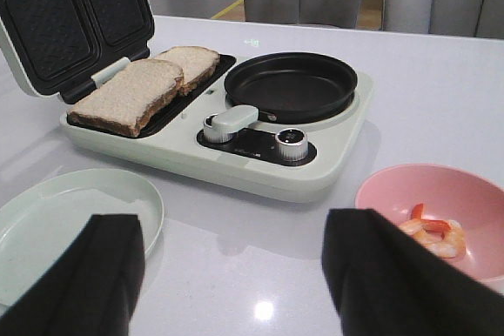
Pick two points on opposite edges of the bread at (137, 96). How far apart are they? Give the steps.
Physical size ≈ 13.3 cm
Endpoints: (96, 127), (178, 67)
Apparent size = √((178 − 96)² + (127 − 67)²) = 102 px
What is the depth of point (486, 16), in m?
1.144
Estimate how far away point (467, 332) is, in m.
0.069
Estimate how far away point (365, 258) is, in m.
0.094
